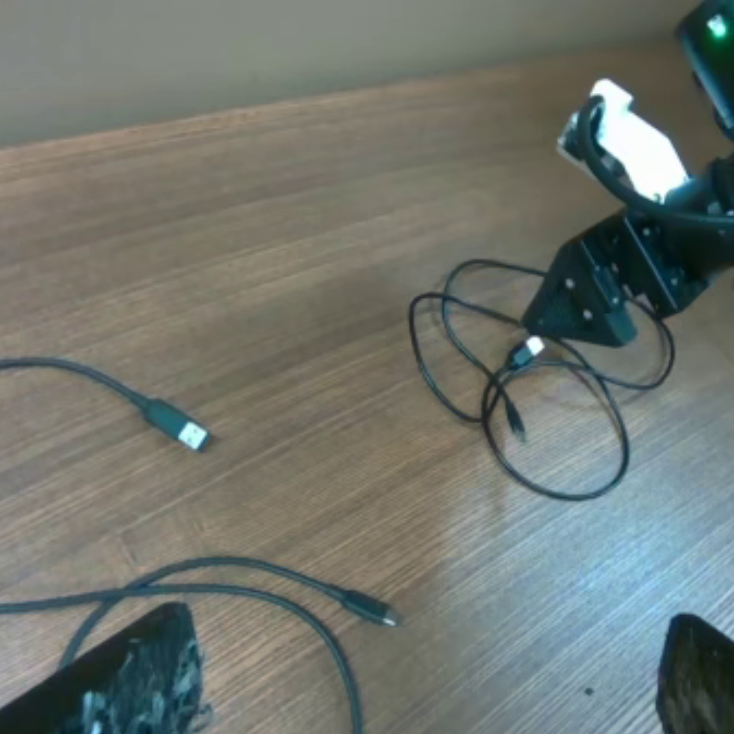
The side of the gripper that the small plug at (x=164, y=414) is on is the left.
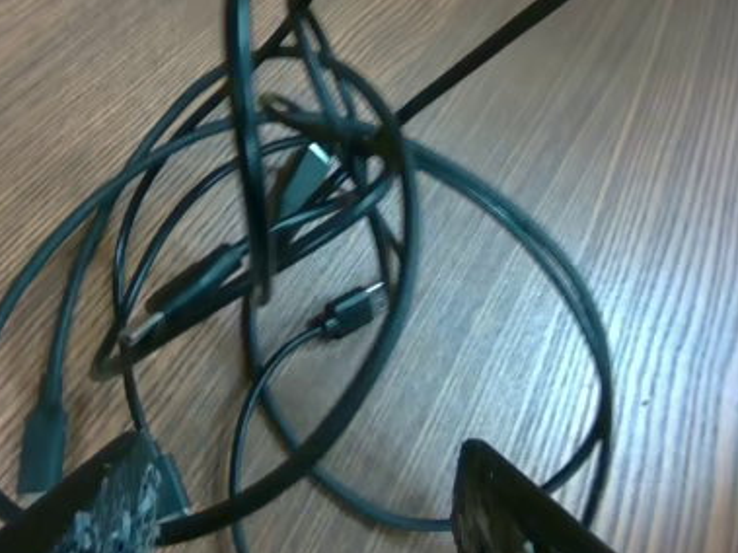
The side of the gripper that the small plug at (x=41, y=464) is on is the left.
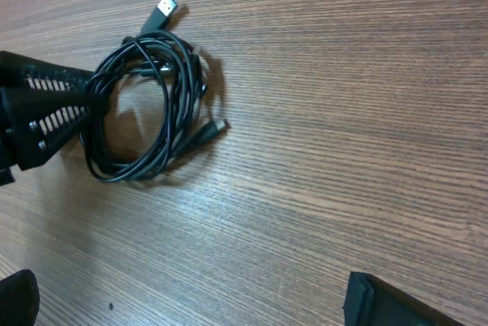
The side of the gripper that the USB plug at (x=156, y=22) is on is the left.
